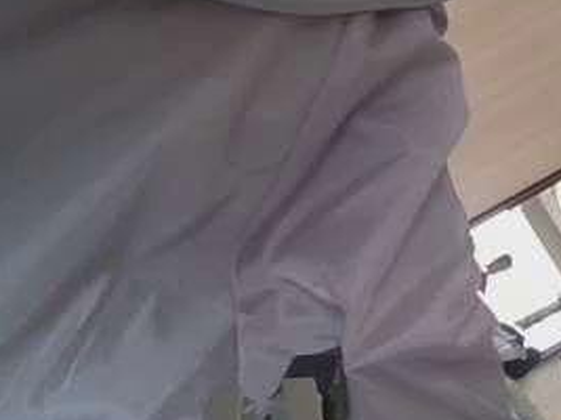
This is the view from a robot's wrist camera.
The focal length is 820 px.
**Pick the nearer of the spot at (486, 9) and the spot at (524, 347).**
The spot at (524, 347).

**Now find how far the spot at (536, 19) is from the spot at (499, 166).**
About 0.8 m.

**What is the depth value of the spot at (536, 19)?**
About 3.9 m.

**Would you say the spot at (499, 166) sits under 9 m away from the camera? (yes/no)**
Yes.

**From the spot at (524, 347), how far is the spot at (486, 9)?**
About 1.8 m.

